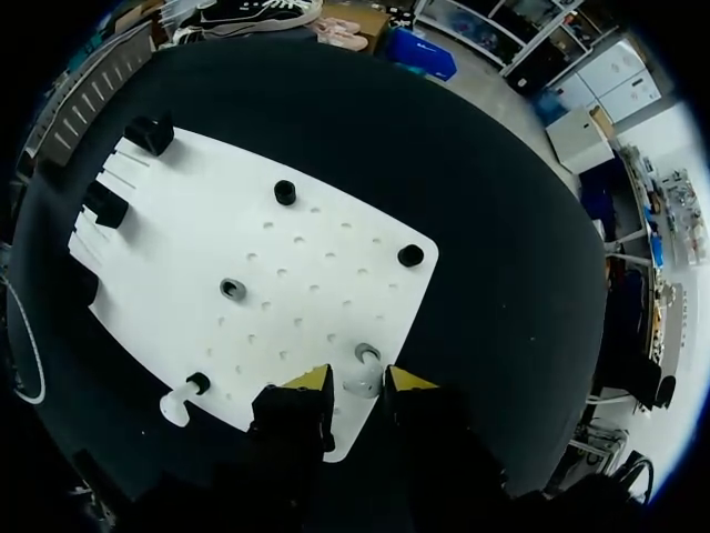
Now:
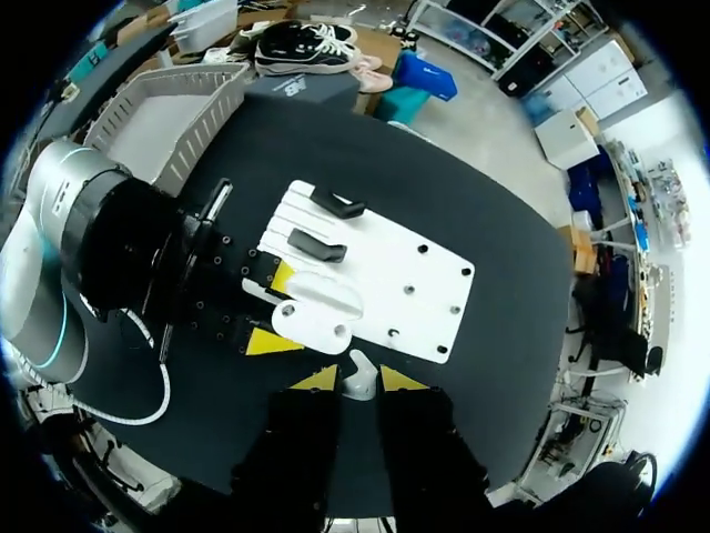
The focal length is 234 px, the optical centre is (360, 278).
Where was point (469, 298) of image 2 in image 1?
[419, 322]
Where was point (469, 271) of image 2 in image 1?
[417, 254]
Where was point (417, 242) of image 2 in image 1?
[278, 180]
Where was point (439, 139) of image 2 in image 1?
hidden
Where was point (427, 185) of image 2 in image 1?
[341, 94]
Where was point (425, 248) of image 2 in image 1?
[286, 188]
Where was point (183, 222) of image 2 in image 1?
moved
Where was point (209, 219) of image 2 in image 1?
moved
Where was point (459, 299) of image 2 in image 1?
[384, 325]
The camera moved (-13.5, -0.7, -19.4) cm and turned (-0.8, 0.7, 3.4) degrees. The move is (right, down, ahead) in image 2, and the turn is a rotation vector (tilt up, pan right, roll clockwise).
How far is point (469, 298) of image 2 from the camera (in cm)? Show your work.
Same point in image 1: (419, 322)
Lens distortion: too large to triangulate
Depth by eye ~ 33.9 cm
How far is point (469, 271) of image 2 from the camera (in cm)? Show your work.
Same point in image 1: (417, 254)
Lens distortion: too large to triangulate
Depth by eye ~ 32.4 cm
